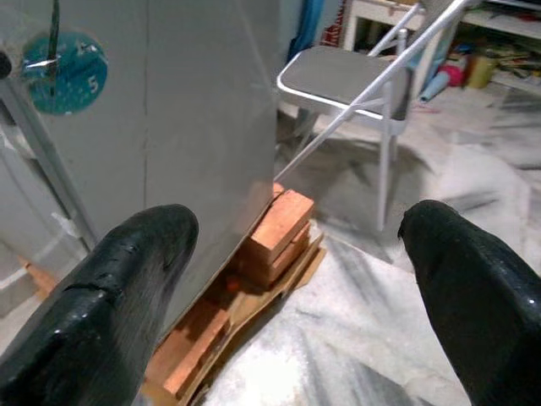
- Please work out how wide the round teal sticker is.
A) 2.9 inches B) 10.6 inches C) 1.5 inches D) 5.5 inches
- A)
